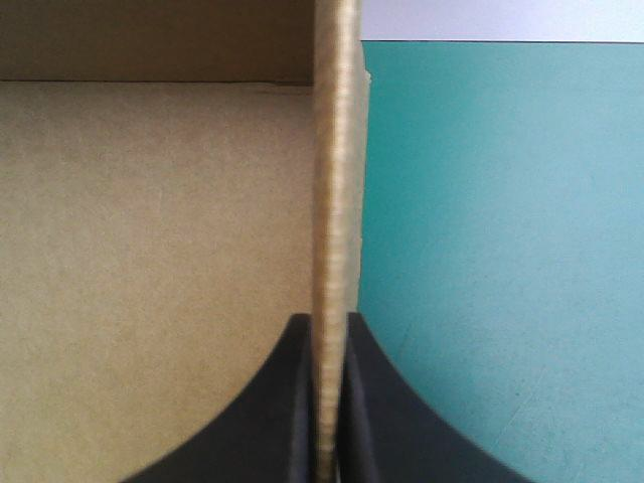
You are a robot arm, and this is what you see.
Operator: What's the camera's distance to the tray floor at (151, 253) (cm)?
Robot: It's about 20.4 centimeters away.
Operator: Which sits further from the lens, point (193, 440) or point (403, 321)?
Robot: Point (403, 321), by depth.
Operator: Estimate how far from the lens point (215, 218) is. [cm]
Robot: Its depth is about 20.0 centimeters.
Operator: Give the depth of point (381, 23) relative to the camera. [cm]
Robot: Roughly 53.4 centimeters from the viewpoint.
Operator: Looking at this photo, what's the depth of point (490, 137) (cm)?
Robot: Maybe 42.1 centimeters.
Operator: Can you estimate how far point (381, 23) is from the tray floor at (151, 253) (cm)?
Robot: Best guess: 41.9 centimeters.
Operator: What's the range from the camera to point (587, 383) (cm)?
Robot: Approximately 31.1 centimeters.
